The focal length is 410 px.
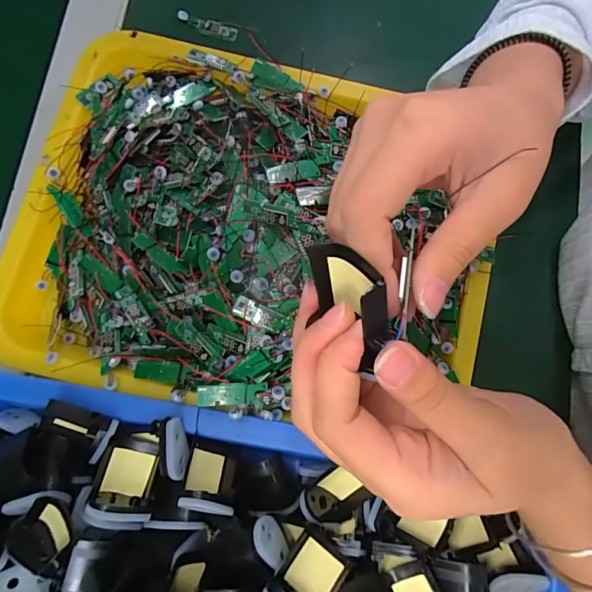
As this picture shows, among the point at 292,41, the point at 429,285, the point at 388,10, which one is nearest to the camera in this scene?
the point at 429,285

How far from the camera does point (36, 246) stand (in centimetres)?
30.0

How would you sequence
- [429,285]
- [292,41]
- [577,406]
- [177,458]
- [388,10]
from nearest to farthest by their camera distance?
1. [429,285]
2. [177,458]
3. [577,406]
4. [388,10]
5. [292,41]

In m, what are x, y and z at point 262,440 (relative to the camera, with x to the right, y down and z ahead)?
(-0.021, 0.091, 0.263)

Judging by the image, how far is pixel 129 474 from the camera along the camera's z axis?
256mm

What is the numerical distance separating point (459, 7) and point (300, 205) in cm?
22.9

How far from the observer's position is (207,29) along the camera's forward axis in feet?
1.146

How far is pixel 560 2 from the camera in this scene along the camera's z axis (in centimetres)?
23.6

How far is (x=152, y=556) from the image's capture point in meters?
0.245

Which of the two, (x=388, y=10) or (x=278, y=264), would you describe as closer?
(x=278, y=264)

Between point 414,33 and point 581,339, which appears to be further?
point 414,33

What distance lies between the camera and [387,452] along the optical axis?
0.430ft

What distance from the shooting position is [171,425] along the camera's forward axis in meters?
0.250

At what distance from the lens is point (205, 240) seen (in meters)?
0.272

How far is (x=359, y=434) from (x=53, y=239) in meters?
0.278

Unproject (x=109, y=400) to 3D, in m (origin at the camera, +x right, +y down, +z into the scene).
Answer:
(-0.118, 0.066, 0.266)

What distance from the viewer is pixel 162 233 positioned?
0.925ft

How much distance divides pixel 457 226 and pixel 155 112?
0.253 meters

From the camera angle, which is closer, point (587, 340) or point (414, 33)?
point (587, 340)

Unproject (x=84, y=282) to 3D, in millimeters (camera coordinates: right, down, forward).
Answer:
(-150, -10, 297)

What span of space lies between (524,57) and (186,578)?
1.137 ft

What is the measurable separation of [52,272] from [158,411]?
0.131 m

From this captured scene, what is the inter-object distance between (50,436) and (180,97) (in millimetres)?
248
